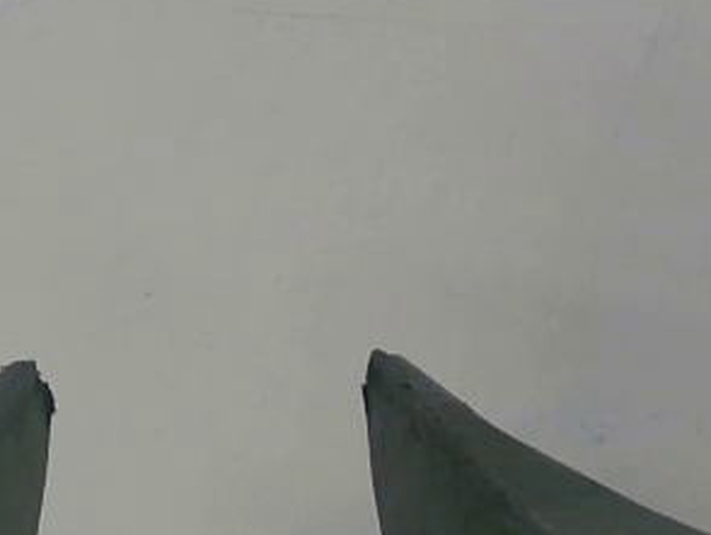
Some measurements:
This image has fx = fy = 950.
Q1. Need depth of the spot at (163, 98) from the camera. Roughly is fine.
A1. It's 43 cm away.

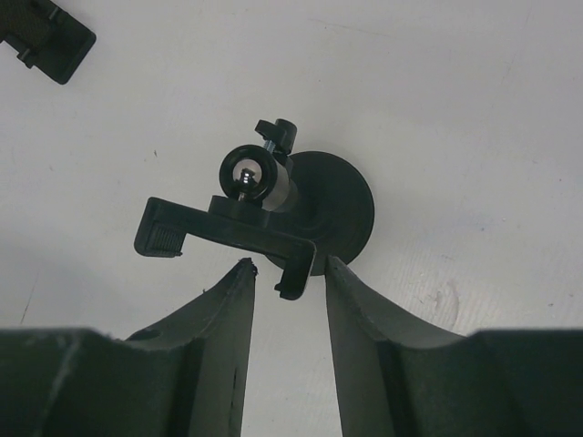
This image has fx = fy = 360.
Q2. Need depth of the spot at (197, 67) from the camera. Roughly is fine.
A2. It's 37 cm away.

